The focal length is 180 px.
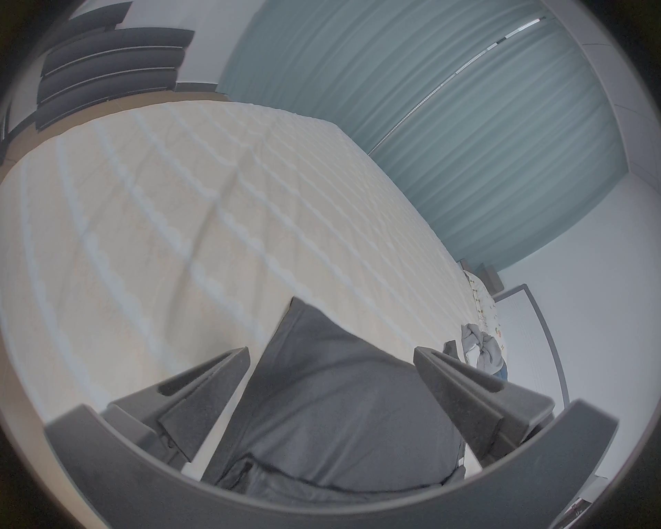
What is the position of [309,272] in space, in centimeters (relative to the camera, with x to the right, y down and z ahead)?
(-2.8, 1.1, 25.7)

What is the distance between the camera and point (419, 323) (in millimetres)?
389

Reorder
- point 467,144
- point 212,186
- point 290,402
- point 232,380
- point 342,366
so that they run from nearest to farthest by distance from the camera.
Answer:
point 232,380
point 290,402
point 342,366
point 212,186
point 467,144

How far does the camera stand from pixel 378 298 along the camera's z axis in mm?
334

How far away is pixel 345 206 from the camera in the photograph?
1.399 feet

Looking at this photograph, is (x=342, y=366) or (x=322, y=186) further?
(x=322, y=186)

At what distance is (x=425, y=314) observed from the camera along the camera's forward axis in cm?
43.4

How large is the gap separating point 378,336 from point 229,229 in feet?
0.91

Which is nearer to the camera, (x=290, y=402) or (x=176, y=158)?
(x=290, y=402)

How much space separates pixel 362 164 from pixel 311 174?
1.550ft

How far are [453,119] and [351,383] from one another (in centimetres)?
161.5

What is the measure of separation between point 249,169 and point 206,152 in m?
0.08

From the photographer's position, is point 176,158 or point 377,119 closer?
point 176,158

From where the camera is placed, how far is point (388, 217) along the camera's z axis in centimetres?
60.0

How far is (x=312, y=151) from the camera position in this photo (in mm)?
493

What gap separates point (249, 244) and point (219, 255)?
0.136 feet

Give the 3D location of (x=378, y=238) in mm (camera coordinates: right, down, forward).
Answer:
(130, -70, 458)

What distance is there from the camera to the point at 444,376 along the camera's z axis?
0.205 ft

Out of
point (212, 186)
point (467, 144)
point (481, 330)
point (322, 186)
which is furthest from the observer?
point (467, 144)

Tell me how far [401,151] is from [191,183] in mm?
1414

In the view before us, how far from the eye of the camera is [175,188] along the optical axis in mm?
178

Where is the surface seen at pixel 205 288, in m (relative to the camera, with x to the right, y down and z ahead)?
(-0.126, 0.024, 0.159)

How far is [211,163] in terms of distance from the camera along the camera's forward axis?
0.23 meters
